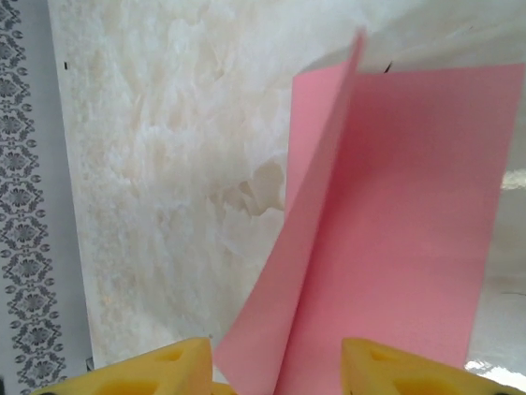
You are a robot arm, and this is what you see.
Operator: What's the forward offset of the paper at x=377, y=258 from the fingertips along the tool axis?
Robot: 54 mm forward.
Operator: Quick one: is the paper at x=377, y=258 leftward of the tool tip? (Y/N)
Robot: N
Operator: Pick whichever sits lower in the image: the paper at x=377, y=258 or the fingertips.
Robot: The fingertips.
